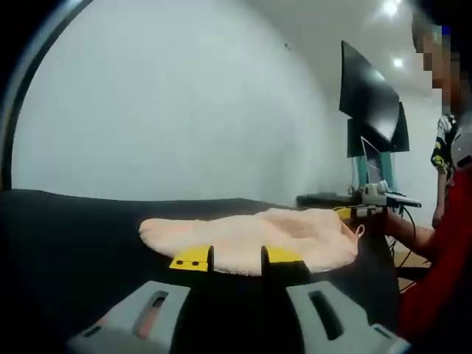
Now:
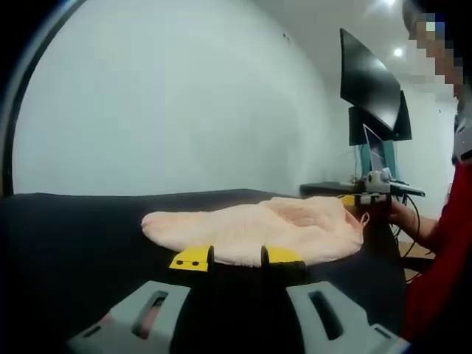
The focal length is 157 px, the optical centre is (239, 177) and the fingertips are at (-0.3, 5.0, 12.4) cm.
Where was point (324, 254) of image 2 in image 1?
[319, 265]
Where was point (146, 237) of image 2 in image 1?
[143, 243]
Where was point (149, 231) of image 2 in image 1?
[146, 238]
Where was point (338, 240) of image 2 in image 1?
[334, 251]
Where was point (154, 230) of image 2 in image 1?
[152, 237]
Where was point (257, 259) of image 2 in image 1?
[254, 266]
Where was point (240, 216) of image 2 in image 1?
[237, 226]
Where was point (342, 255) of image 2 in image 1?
[336, 266]
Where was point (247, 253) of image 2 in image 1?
[243, 263]
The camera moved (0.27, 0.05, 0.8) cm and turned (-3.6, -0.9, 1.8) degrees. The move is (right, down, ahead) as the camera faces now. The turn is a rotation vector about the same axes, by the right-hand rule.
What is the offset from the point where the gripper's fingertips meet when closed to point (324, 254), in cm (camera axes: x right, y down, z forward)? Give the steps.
Same point in image 1: (319, 265)
Lens distortion: too large to triangulate
Depth ≈ 16.1 cm
Right of the camera ≈ 10.9 cm
Down from the camera ≈ 9.9 cm
Offset = (right, down, depth) - fingertips = (10.9, 9.9, 16.1) - (-0.3, 5.0, 12.4) = (11.2, 4.9, 3.7) cm
Would the fingertips close on that exact spot? no
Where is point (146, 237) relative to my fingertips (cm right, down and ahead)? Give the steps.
Same point in image 1: (143, 243)
Lens distortion: too large to triangulate
Depth ≈ 19.3 cm
Right of the camera ≈ -14.1 cm
Down from the camera ≈ 9.0 cm
Offset = (right, down, depth) - fingertips = (-14.1, 9.0, 19.3) - (-0.3, 5.0, 12.4) = (-13.8, 4.0, 6.9) cm
Would the fingertips close on that exact spot? no
